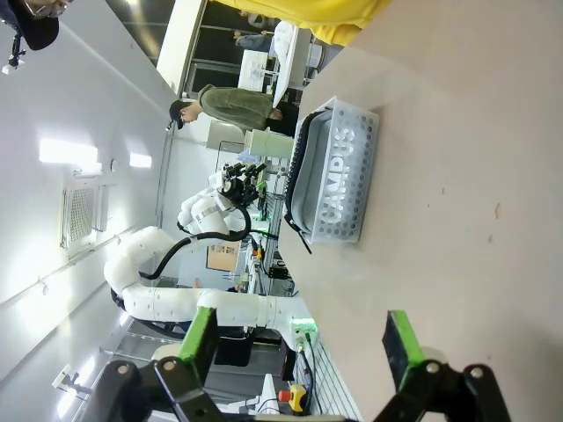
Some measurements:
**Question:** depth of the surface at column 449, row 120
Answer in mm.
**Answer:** 286mm

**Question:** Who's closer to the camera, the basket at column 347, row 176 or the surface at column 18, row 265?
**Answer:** the basket at column 347, row 176

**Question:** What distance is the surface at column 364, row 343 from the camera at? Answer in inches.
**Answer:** 17.4in

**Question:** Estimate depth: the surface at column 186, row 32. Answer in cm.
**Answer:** 473.8cm

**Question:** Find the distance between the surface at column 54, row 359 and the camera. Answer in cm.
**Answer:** 280.3cm

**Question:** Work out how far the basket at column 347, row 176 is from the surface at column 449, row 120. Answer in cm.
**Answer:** 18.3cm

